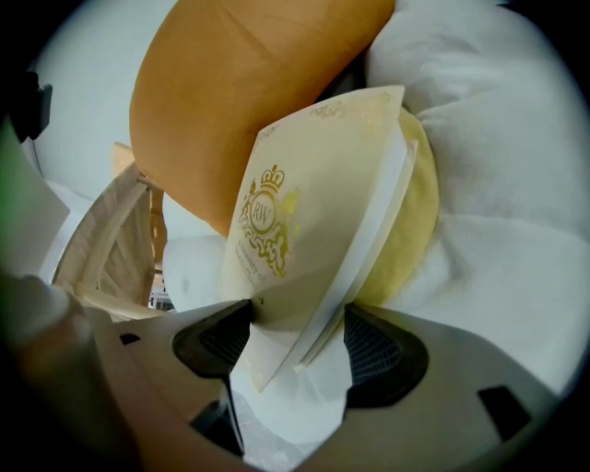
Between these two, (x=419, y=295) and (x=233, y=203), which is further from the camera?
(x=233, y=203)

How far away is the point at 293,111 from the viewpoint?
126 millimetres

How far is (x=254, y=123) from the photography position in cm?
12.8

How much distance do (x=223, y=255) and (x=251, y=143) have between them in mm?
223

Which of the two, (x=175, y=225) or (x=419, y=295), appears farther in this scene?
(x=175, y=225)

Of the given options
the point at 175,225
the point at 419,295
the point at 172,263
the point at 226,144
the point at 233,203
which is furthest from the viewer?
the point at 175,225

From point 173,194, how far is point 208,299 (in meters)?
0.210

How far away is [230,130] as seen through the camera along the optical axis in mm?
133

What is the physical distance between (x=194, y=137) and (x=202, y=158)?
30mm

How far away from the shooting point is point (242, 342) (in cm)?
7.3

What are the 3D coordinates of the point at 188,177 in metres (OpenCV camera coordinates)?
(-0.170, -0.089, 0.177)

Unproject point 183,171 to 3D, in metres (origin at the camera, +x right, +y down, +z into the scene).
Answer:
(-0.176, -0.097, 0.170)

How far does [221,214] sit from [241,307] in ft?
0.645

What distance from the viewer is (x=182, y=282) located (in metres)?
0.240

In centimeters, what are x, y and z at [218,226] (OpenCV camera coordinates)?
(-15.5, -1.5, 25.4)

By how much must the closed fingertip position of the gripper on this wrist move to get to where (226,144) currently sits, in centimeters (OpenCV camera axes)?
(-8.1, -16.4, 3.8)

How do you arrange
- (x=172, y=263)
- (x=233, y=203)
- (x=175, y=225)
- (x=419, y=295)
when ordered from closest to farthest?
(x=419, y=295) → (x=233, y=203) → (x=172, y=263) → (x=175, y=225)

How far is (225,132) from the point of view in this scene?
0.134m

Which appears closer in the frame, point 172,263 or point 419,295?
point 419,295

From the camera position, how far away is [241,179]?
0.583ft

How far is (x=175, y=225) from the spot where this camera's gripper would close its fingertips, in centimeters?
40.6

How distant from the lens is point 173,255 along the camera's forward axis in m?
0.286

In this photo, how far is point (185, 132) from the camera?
0.431ft

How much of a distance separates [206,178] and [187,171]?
0.038 m

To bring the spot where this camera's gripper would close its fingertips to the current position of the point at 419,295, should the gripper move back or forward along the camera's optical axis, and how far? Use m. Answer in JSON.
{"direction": "back", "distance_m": 0.034}
